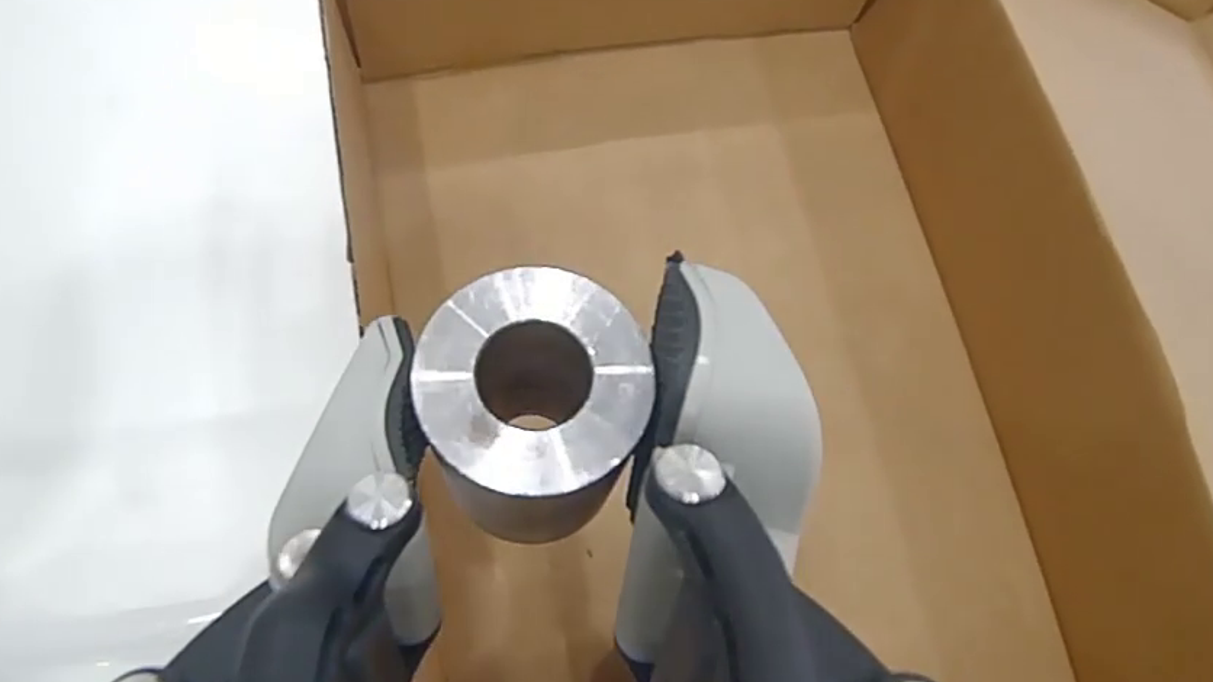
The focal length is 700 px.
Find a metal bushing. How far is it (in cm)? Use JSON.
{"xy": [582, 431], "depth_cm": 10.6}
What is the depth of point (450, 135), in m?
0.254
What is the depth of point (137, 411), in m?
0.222
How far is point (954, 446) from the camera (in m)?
0.236
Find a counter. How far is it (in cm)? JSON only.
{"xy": [44, 161], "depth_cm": 24.5}
